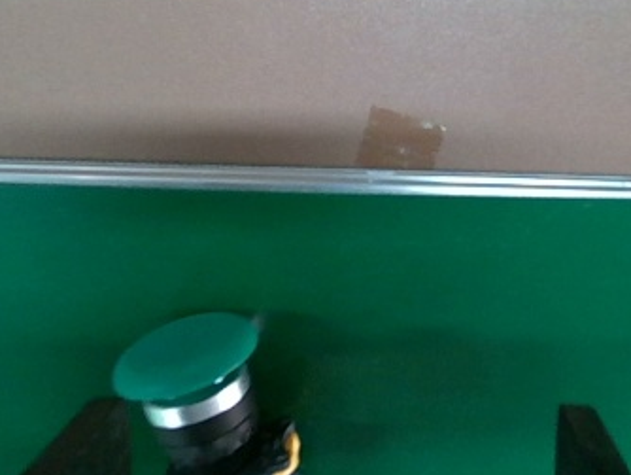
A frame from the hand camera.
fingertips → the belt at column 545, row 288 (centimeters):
7.8
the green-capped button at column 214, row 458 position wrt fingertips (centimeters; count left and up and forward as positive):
[+3.7, -2.2, +2.3]
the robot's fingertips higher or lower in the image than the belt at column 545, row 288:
lower
